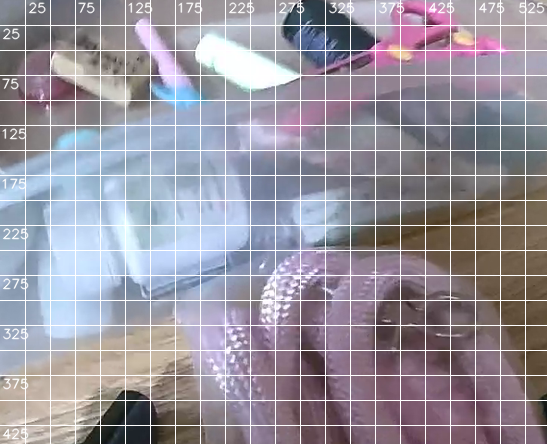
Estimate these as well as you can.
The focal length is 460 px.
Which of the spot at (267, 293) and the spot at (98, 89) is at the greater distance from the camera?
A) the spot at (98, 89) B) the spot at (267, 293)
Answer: A)
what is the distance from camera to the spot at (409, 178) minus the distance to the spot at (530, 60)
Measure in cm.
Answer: 2.8 cm
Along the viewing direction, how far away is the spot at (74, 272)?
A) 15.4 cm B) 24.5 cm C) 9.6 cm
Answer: C)
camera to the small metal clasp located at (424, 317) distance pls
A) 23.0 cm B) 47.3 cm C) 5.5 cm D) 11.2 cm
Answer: D)
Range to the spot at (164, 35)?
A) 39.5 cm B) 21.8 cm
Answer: B)
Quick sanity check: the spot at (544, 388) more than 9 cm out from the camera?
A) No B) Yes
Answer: B)
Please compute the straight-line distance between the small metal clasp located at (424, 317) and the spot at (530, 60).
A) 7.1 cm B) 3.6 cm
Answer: A)
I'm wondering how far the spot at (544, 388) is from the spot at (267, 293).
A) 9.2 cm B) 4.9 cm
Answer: A)
